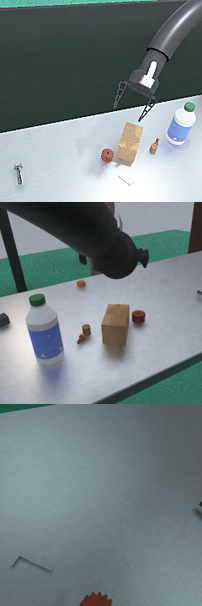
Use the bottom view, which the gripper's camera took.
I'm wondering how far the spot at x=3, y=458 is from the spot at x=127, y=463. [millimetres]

215 mm

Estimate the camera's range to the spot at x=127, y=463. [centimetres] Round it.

41 cm

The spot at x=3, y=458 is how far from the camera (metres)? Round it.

0.35 m

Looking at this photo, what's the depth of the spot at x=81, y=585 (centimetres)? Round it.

25 cm

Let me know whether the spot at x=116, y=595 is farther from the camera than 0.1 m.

Yes

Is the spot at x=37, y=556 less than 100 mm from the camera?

No

